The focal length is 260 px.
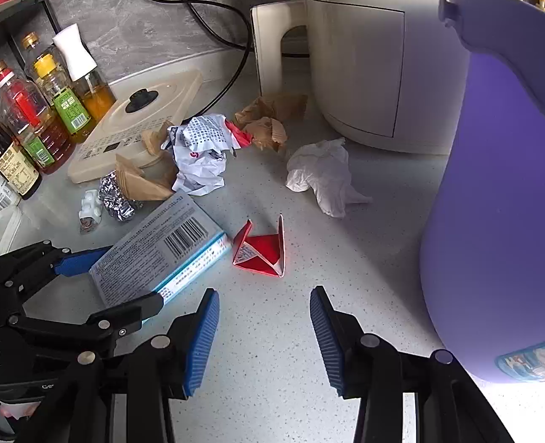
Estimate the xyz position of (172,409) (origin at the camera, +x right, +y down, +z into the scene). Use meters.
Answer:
(-0.063, 0.120, 0.124)

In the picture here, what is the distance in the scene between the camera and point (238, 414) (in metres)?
0.120

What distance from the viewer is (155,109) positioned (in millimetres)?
293

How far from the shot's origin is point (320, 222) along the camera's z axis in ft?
0.622

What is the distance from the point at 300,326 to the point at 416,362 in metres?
0.087

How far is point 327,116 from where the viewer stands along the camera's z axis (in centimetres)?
23.1

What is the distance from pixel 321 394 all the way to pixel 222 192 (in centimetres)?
17.5

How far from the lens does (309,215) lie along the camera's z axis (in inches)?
7.65

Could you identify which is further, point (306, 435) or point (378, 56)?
point (378, 56)

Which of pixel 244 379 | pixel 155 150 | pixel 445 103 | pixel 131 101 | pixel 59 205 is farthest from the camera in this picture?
pixel 131 101

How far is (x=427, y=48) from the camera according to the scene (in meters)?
0.124

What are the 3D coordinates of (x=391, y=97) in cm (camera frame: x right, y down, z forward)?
(9.1, -9.5, 16.7)

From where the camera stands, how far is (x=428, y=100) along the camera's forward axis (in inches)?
6.22

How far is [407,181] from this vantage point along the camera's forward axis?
7.84 inches

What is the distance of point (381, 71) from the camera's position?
0.501 feet

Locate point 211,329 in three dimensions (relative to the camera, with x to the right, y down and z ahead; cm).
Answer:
(-2.6, 4.6, 10.2)

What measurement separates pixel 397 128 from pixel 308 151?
7.9 centimetres

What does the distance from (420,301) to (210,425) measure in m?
0.153

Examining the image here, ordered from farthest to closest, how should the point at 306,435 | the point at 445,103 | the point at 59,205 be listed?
the point at 59,205 > the point at 445,103 > the point at 306,435

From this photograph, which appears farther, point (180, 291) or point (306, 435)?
point (180, 291)

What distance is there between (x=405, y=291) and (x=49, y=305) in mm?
317

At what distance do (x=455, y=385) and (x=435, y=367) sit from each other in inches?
0.40
